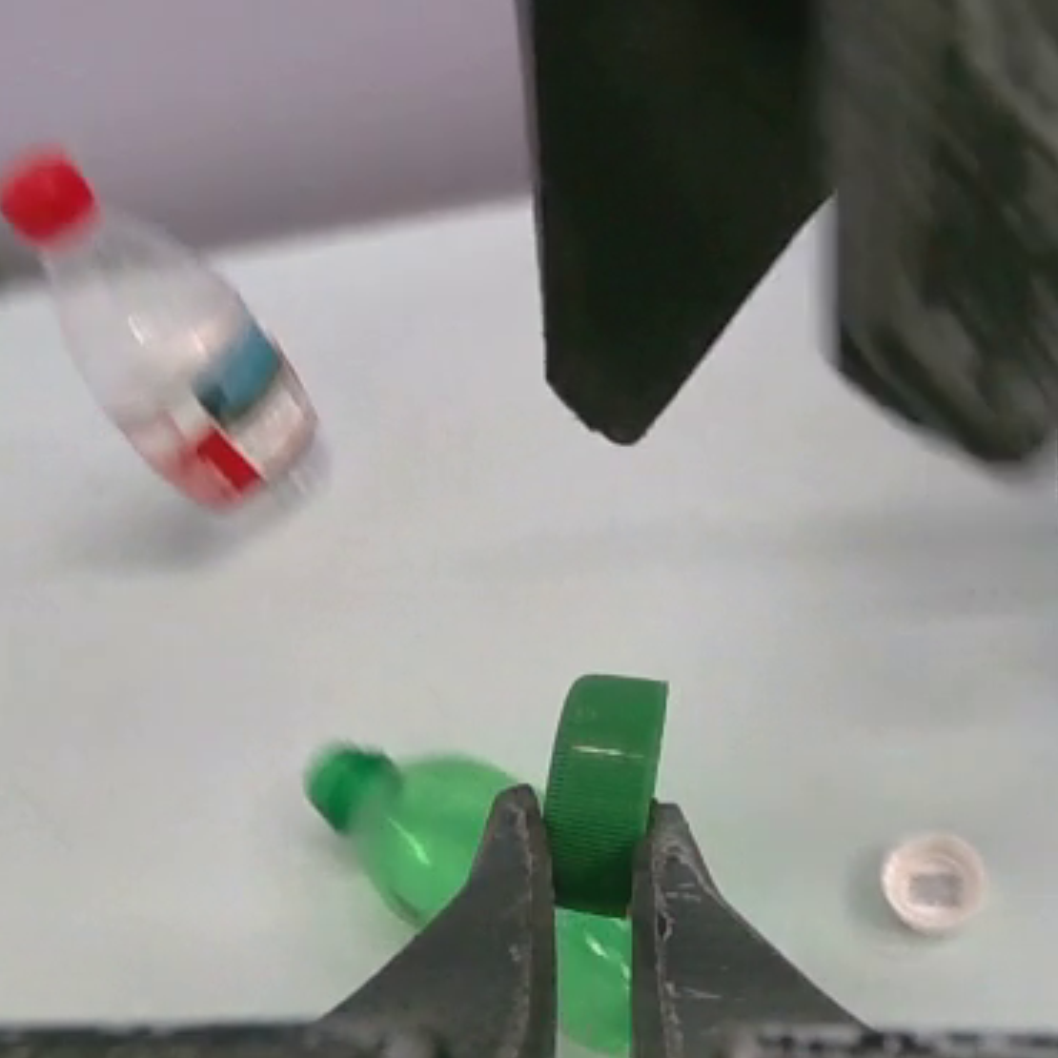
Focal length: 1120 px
**To set a block down between the translucent green plastic bottle at (416, 816) and the red-labelled bottle at (198, 387) in the image, which side of the translucent green plastic bottle at (416, 816) should it go on, left or right?**
left

**If someone said the small white cap at (936, 879) is to the right of the green cap at (613, 724) in this photo, would they be wrong?**
no

**If the photo were read like a map with north at the top, which of the red-labelled bottle at (198, 387) or the small white cap at (936, 879) would be further south?**
the small white cap

**Is it false or true that the green cap at (613, 724) lies on the side of the red-labelled bottle at (198, 387) opposite the left?**
true

**Mirror this picture across its vertical midline: is the small white cap at (936, 879) now right or left of centre?**
left

